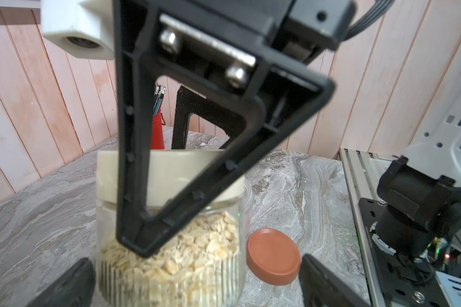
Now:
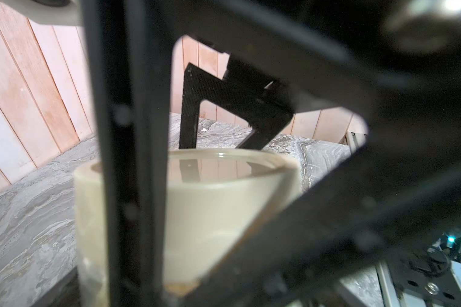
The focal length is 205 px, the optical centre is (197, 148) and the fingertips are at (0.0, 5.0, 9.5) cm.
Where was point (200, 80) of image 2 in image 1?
[189, 98]
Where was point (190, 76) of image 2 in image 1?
[181, 96]
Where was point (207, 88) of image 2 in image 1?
[193, 104]
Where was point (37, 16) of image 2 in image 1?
[76, 53]
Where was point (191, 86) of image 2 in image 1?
[182, 103]
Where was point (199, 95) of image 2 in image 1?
[188, 109]
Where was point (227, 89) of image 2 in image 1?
[209, 105]
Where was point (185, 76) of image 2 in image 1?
[178, 95]
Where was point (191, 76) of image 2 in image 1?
[182, 95]
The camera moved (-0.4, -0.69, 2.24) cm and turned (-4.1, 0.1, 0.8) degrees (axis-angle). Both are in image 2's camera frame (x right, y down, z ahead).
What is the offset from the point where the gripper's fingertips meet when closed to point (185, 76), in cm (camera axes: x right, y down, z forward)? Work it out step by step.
Match in image 1: (178, 95)
Lens distortion: small
Without the rotation = (178, 95) rotated by (4.1, -0.1, -0.8) degrees = (176, 79)
Parallax in x = 176 - 185 = -9 px, too small to triangulate
Estimated depth ≈ 10.9 cm
Right of the camera ≈ -0.6 cm
Down from the camera ≈ -3.6 cm
From the fingertips = (right, down, depth) - fingertips = (-0.6, -3.6, 10.9) - (0.0, 5.0, 9.5) = (-0.6, -8.6, 1.4) cm
Would closing now pinch that exact spot? no
